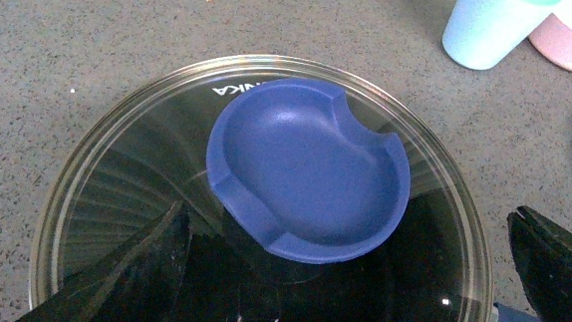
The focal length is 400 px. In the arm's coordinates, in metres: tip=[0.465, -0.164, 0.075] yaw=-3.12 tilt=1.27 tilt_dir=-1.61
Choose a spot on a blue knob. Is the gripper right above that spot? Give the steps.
Blue knob: at (308, 171)
Where the gripper would land: (333, 235)
Gap right in the image ≈ -0.008 m
Gap up in the image ≈ 0.020 m
Image right, in the arm's axes = (cos(yaw), sin(yaw)) = (cos(-3.12), sin(-3.12)) = (-1.000, -0.022)
Image up, in the arm's axes = (-sin(yaw), cos(yaw)) = (0.022, -1.000)
Move = gap right · image right + gap up · image up = -0.008 · (-1.000, -0.022) + 0.020 · (0.022, -1.000) = (0.008, -0.020) m
Target = tip + move = (0.465, -0.164) + (0.008, -0.020) = (0.473, -0.184) m
Distance to move = √(0.008² + (-0.020)²) = 0.022 m
Lined up (within 0.02 m)? 0.022 ≥ 0.02, so no
